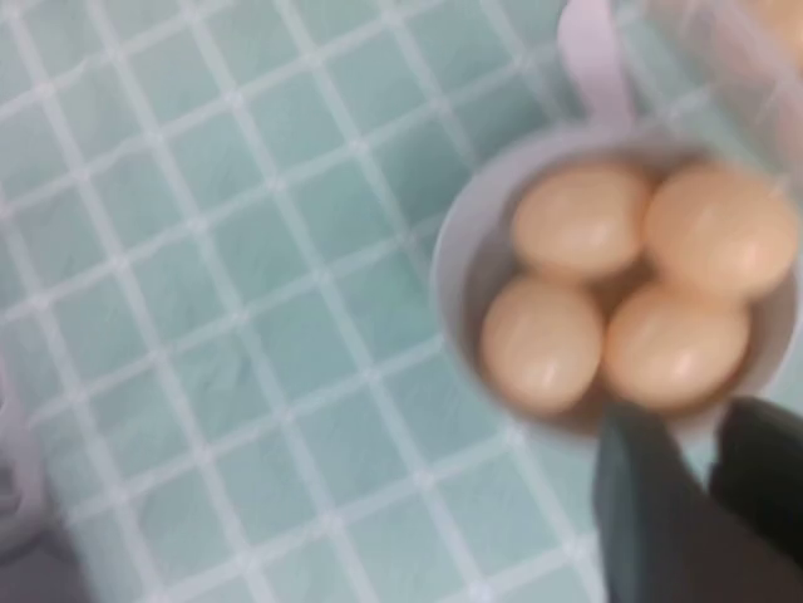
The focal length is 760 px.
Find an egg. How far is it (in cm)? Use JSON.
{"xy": [542, 333], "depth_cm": 26.4}
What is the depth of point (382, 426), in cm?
31.2
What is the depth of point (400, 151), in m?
0.335
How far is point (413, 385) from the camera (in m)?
0.313
